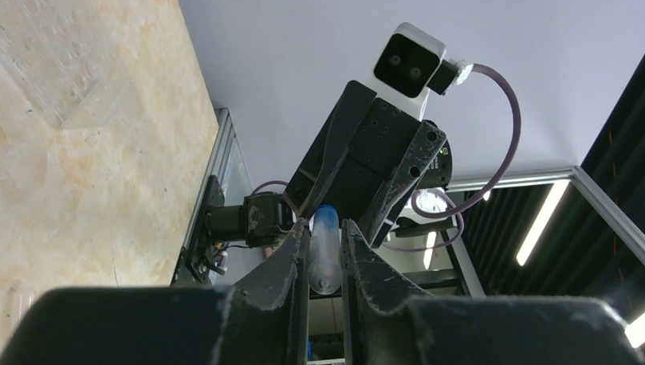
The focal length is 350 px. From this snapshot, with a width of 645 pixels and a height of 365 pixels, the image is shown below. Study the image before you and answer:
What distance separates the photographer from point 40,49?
0.898 feet

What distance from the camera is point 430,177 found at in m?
0.336

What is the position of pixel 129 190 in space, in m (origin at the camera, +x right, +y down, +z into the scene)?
(-0.214, 0.008, 0.382)

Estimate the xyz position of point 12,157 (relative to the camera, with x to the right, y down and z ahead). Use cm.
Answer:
(-21.8, -1.8, 24.1)

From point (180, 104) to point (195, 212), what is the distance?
17.4 cm

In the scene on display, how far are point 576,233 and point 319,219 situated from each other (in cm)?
344.5

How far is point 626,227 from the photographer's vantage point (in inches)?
33.18

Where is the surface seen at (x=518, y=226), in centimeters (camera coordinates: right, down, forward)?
(193.7, 43.7, 336.0)

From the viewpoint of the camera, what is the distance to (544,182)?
0.995 meters

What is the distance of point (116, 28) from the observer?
0.382 meters

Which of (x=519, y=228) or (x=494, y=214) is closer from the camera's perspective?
(x=519, y=228)

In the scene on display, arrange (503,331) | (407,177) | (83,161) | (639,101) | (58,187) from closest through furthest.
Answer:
(503,331) → (407,177) → (58,187) → (83,161) → (639,101)

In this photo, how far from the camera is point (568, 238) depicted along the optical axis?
2921 mm

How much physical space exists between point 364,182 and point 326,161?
0.046 metres

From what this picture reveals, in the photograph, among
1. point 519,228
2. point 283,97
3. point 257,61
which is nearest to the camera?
point 257,61

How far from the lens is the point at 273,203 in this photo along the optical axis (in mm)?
556

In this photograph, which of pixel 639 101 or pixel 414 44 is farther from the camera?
pixel 639 101

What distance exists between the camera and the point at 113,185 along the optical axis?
0.354 meters

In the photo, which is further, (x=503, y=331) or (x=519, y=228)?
(x=519, y=228)

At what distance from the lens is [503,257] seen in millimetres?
3570

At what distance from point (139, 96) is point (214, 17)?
323 millimetres

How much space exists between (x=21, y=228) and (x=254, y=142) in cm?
64.1

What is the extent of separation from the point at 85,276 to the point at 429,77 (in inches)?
13.08
